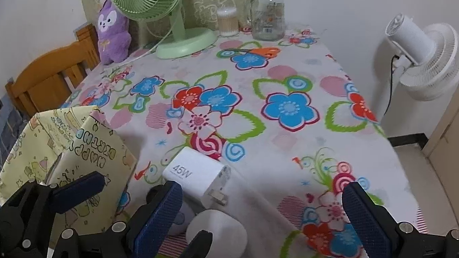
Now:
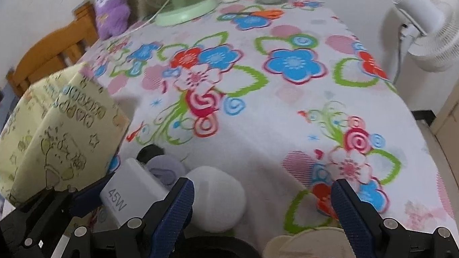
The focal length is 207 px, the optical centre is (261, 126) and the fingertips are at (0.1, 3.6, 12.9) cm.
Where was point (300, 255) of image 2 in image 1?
out of view
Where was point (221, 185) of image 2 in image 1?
[225, 225]
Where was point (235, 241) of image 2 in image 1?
out of view
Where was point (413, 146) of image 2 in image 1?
[396, 187]
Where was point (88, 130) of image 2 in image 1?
[101, 170]
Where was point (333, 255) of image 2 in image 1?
out of view
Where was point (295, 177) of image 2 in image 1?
[288, 219]
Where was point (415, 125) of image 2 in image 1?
[399, 164]
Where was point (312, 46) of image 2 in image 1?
[306, 89]
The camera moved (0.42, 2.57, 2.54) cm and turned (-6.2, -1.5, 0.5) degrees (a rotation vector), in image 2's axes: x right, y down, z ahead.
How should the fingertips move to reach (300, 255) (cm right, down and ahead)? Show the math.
In image 1: out of view, so can't triangulate
Depth by eye ≈ 11.6 cm
Right of the camera ≈ 2.6 cm
Down from the camera ≈ 8.6 cm
From the fingertips = (right, down, depth) - fingertips = (2.6, 8.6, 11.6) - (0.1, 3.6, 12.9) = (2.5, 5.0, -1.3) cm
Is that point where the fingertips would close? no
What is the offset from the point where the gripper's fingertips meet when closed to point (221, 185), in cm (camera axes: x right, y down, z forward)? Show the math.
In image 1: (225, 225)
Lens distortion: too large to triangulate
Depth by eye ≈ 14.5 cm
Right of the camera ≈ -2.9 cm
Down from the camera ≈ 4.3 cm
From the fingertips = (right, down, depth) - fingertips = (-2.9, 4.3, 14.5) - (0.1, 3.6, 12.9) = (-3.0, 0.7, 1.6) cm
Is that point where the fingertips would close? maybe
